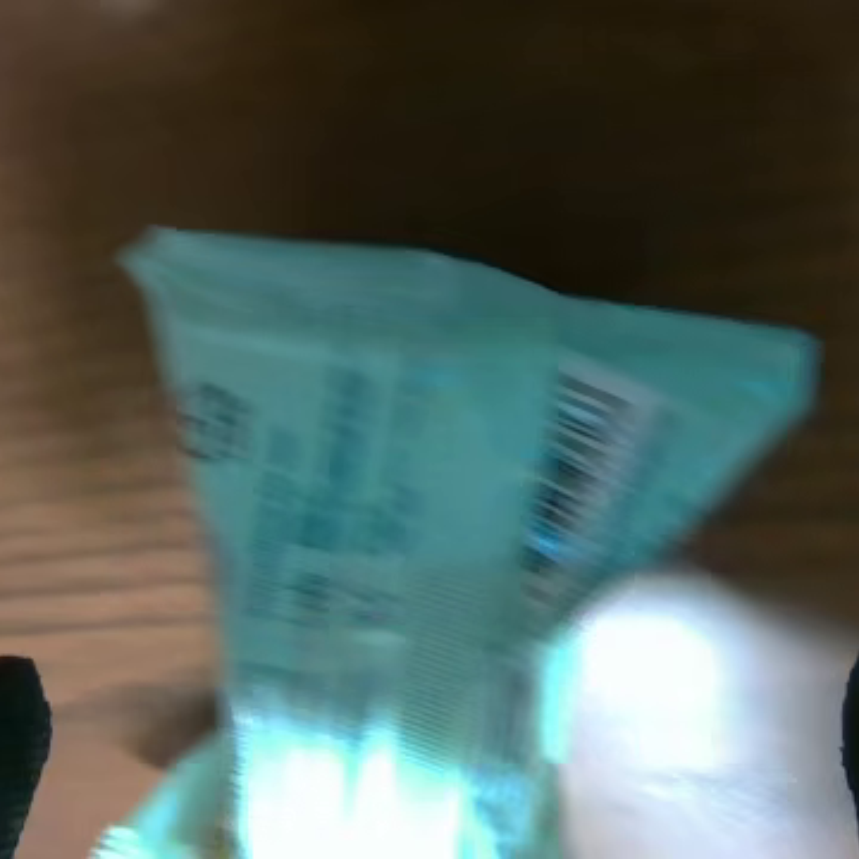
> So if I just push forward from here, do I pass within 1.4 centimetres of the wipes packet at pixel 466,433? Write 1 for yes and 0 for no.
0
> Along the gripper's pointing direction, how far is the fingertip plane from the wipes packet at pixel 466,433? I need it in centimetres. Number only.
1.2
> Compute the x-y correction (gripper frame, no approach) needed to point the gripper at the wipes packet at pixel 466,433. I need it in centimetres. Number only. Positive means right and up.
[0.8, 3.1]
